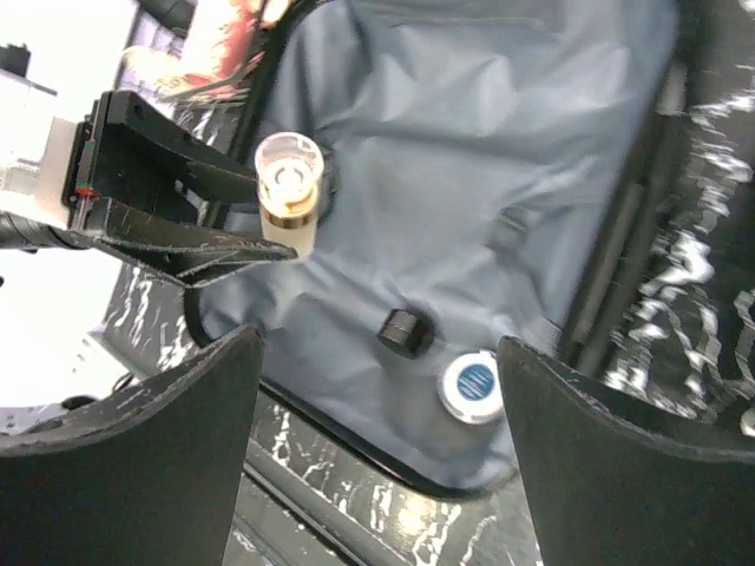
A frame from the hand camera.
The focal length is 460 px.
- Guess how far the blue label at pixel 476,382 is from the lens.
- 39.8 cm.
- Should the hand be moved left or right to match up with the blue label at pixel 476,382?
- Right.
